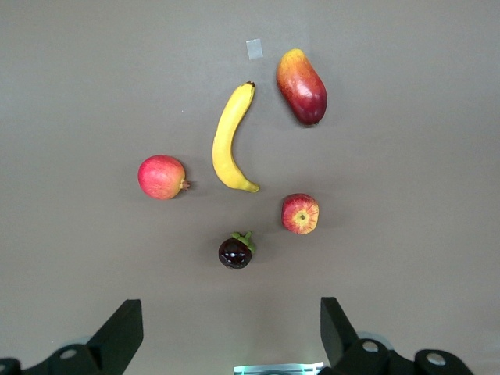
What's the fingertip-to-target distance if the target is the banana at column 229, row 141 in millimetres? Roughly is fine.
378 mm
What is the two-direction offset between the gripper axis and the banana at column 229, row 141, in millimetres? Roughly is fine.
left 29 mm, up 115 mm
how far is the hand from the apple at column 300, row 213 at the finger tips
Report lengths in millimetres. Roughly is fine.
359 mm
